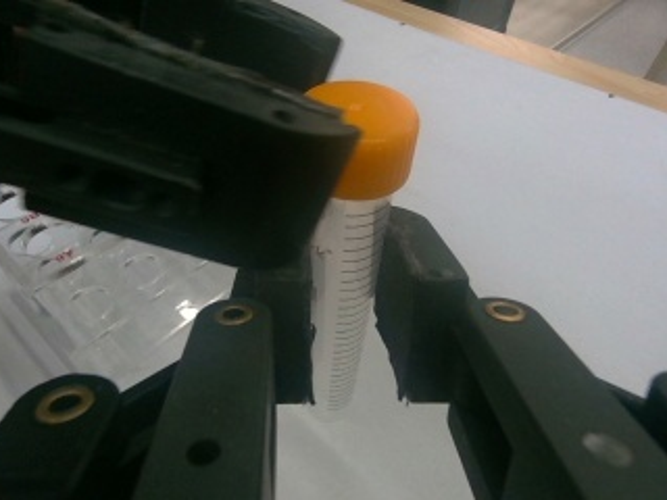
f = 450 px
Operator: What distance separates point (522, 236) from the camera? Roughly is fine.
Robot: About 26 centimetres from the camera.
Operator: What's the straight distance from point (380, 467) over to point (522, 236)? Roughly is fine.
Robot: Best guess: 15 centimetres.
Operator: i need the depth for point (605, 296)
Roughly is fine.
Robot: Roughly 23 centimetres.
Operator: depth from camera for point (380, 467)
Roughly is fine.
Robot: The depth is 17 centimetres.
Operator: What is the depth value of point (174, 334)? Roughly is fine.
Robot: The depth is 20 centimetres.
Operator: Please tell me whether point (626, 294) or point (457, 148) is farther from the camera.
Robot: Point (457, 148) is the farther one.
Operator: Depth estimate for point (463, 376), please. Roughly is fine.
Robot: Its depth is about 8 centimetres.
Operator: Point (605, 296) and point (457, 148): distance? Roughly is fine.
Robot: Straight line: 13 centimetres.
